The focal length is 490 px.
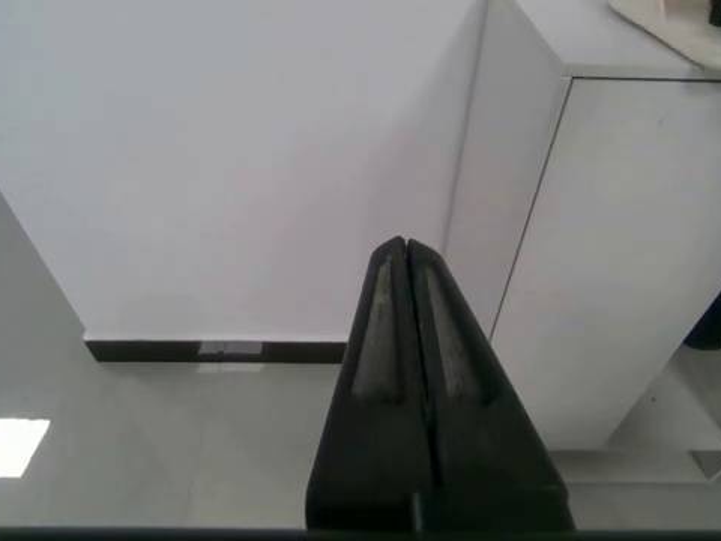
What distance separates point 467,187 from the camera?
639 mm

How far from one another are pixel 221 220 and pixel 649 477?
2.857 feet

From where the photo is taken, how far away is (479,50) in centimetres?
59.3

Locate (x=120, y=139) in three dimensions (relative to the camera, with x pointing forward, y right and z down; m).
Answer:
(0.667, -0.326, -0.179)

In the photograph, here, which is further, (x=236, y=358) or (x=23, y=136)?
(x=236, y=358)

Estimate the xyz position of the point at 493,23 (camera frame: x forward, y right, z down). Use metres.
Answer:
(0.536, 0.145, -0.271)

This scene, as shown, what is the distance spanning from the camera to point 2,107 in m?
0.635

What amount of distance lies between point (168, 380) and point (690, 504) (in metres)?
1.000

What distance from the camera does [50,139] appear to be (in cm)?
66.4

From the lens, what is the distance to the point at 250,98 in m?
0.630

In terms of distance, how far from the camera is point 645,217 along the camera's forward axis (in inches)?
17.23

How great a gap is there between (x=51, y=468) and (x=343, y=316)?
57.7cm

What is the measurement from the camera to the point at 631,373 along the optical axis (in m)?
0.621

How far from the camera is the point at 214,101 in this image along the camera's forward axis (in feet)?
2.074

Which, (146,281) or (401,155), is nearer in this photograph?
(401,155)

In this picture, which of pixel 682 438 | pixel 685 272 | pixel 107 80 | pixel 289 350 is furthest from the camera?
pixel 289 350

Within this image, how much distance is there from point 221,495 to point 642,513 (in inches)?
28.76

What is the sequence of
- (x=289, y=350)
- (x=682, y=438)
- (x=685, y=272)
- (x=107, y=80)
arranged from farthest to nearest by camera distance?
(x=289, y=350) → (x=682, y=438) → (x=107, y=80) → (x=685, y=272)

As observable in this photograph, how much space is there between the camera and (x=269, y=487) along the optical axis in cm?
84.1

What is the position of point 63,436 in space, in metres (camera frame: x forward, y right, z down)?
(0.894, -0.547, 0.306)

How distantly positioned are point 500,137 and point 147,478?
794 millimetres

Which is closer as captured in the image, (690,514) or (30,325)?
(690,514)

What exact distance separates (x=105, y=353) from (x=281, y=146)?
61.3 cm
